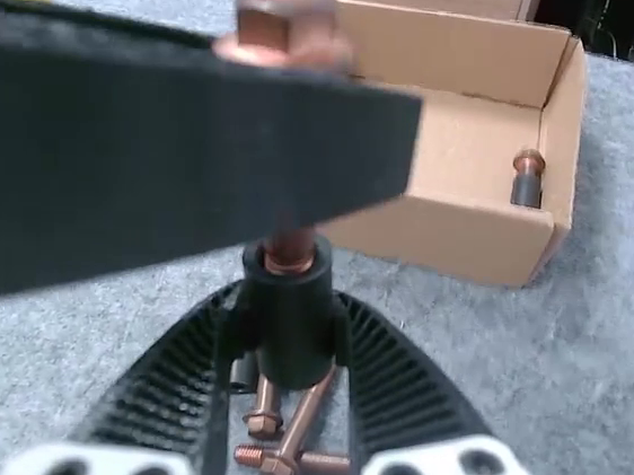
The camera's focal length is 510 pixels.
I need to know which of the spot at <15, 454> and the spot at <130, 317> is farther from the camera. The spot at <130, 317>.
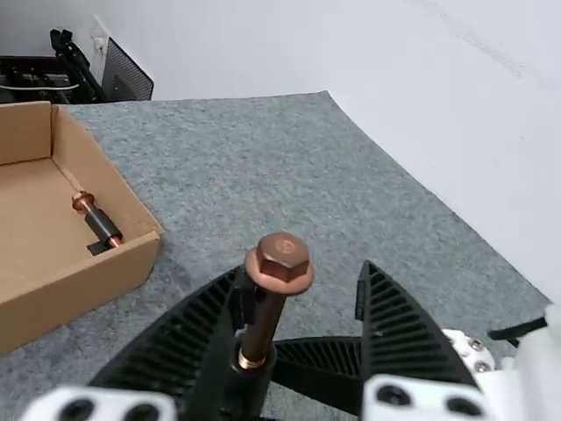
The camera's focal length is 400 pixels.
I need to know which of the spot at <413, 66> and the spot at <427, 360> is farther from the camera. The spot at <413, 66>.
